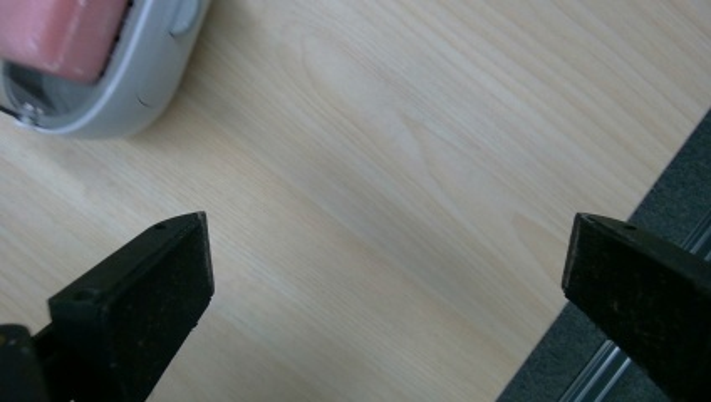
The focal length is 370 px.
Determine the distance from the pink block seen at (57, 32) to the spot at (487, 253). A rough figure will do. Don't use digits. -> nine inches
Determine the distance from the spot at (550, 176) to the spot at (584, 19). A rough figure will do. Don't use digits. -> four inches
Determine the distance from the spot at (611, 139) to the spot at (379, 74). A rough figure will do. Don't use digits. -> six inches
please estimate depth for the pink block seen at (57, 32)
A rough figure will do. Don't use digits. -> five inches
